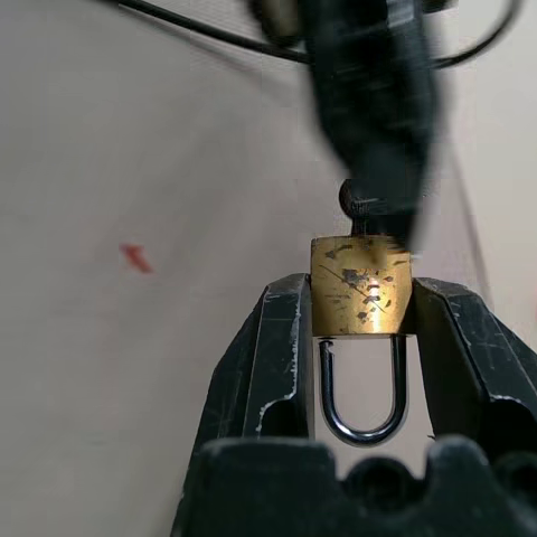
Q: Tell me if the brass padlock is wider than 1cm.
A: yes
